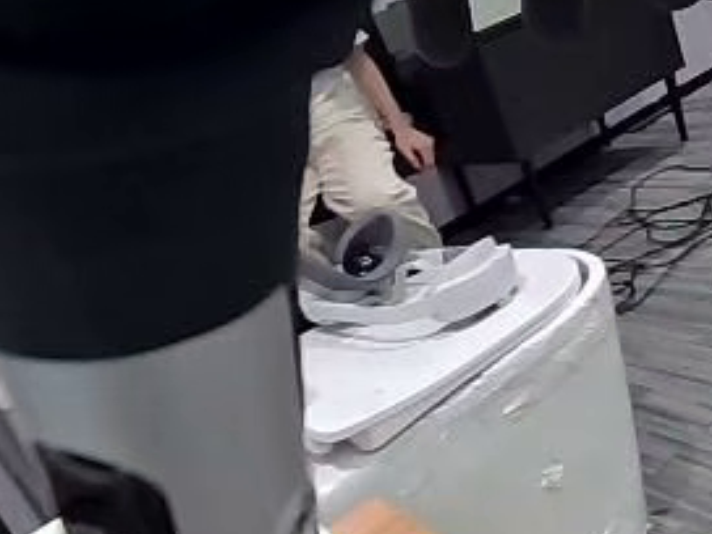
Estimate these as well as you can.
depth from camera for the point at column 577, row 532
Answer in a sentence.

It's 37.4 inches away.

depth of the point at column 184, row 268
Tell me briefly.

3.8 inches or so.

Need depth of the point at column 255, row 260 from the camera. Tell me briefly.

4.0 inches from the camera.

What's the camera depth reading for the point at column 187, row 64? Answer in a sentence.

The depth is 2.7 inches.

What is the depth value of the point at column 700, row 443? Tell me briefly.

Maybe 51.0 inches.

